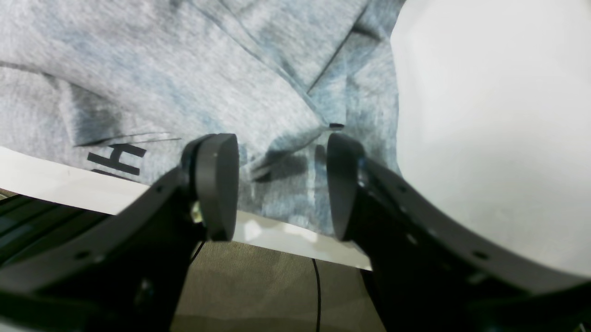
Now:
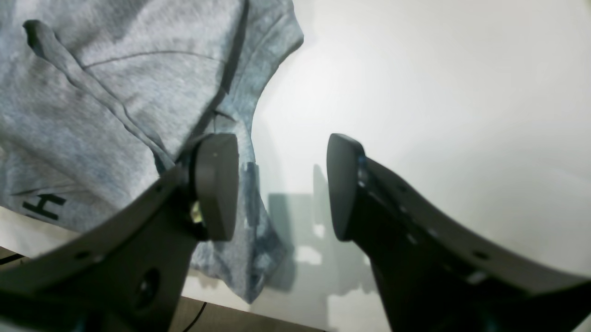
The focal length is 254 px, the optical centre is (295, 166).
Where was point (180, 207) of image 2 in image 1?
on the gripper
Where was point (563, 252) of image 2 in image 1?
[582, 179]
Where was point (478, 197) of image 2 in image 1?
[501, 111]
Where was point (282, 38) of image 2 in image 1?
out of view
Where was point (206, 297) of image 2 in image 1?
hidden
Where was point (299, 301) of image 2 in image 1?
[286, 229]
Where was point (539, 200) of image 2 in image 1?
[568, 117]
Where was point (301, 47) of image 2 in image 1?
out of view
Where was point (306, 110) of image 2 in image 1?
out of view
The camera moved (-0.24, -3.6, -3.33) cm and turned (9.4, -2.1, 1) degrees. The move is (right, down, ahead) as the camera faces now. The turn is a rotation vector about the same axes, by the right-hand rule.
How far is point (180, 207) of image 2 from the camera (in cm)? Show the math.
Match in image 1: it moves with the camera, so can't triangulate
Estimated depth ~ 8.0 cm
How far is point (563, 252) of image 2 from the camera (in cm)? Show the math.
Match in image 1: (582, 179)
Lens distortion: too large to triangulate
Estimated depth ~ 20.4 cm
